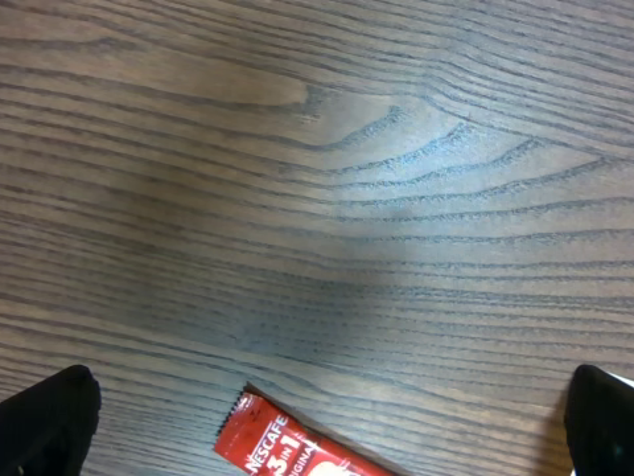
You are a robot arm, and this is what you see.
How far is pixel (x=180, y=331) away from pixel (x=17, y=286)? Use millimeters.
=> 75 millimeters.
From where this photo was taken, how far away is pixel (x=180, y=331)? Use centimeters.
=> 19.7 centimeters.
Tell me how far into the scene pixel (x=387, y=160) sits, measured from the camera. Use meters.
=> 0.184 meters.
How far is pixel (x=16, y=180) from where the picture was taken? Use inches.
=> 7.3 inches.
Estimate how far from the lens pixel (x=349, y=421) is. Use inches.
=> 8.1 inches.
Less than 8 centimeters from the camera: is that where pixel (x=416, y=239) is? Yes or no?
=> No.
